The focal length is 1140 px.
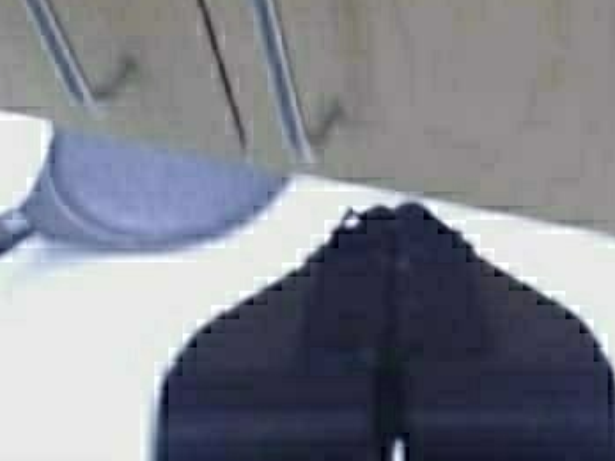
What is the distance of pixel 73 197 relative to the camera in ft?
2.720

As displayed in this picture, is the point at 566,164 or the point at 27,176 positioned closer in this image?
the point at 566,164

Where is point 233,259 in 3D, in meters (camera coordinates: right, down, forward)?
(-0.050, 0.020, 0.790)

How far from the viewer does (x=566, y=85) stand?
0.326 m

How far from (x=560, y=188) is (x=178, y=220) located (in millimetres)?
467

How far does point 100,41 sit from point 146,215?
43.3 centimetres

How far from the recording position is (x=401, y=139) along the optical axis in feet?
1.249

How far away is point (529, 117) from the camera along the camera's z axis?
345 mm

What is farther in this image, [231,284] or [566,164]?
[231,284]

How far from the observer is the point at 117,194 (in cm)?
82.8

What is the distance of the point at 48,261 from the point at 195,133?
417 mm

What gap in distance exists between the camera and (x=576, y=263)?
2.451 ft

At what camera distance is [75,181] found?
0.840 metres

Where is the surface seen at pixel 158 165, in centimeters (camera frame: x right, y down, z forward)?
(-10.6, -4.7, 83.5)

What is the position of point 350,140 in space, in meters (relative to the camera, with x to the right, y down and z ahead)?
(0.015, -0.031, 0.392)

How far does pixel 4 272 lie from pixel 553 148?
541 mm

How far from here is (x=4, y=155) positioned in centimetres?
87.5

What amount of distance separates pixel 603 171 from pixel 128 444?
0.445 m

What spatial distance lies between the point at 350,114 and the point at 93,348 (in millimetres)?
433

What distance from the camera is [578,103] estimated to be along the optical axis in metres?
0.331
